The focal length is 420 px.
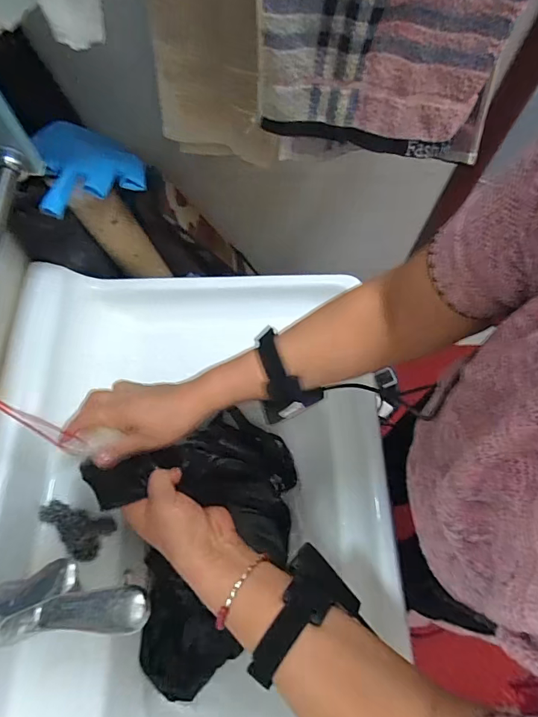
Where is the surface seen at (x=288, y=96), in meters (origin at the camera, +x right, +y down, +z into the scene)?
(0.018, -0.243, 0.370)

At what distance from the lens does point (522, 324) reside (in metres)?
0.245

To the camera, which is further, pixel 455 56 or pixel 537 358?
pixel 455 56

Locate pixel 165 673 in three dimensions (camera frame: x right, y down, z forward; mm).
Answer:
(-128, 391, 566)

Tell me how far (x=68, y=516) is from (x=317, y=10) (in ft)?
1.840

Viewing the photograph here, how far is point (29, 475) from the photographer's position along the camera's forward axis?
55.8cm

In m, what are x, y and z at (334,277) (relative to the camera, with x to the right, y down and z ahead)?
(0.100, -0.127, 0.627)

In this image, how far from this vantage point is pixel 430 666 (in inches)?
27.80

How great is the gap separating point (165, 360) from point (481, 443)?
476 millimetres

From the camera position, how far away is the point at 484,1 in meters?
0.291

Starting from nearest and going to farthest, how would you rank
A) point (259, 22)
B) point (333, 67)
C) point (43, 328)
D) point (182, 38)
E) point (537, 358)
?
point (537, 358) < point (259, 22) < point (333, 67) < point (182, 38) < point (43, 328)

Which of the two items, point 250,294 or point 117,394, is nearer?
point 117,394

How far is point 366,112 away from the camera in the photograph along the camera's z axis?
14.89 inches

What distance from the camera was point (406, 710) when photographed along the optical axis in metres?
0.295

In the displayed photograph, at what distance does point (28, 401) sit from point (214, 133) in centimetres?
41.6

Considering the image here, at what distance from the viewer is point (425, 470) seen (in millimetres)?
438

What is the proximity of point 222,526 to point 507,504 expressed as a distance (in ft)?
0.783

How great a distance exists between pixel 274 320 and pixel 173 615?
0.433 metres

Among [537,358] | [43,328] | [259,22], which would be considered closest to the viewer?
[537,358]

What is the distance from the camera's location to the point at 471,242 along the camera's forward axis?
0.885 ft

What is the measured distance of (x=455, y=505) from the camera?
305mm

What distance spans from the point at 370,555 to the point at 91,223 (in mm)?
559

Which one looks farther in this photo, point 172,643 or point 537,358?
point 172,643
